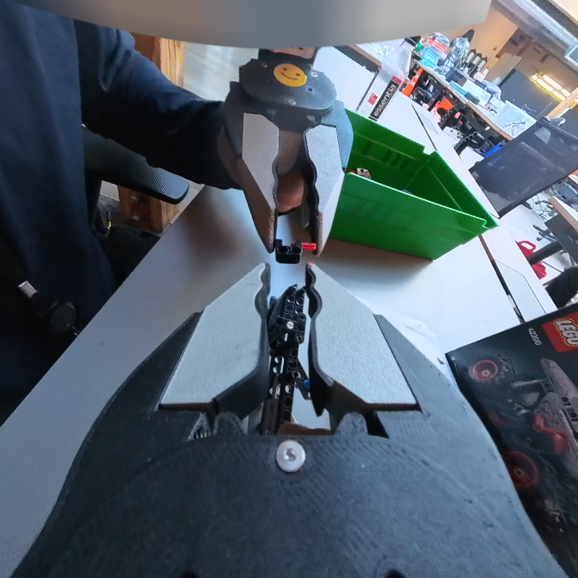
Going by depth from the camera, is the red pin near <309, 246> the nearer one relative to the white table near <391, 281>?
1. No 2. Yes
2
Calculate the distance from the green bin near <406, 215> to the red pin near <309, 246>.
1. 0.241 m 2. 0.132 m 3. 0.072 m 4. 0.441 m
1
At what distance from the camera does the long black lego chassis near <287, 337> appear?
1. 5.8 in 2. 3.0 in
1
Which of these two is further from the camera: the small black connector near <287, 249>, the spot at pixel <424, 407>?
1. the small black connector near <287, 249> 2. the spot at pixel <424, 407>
1
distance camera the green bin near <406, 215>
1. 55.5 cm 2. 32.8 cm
2
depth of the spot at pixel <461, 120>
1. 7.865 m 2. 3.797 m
2
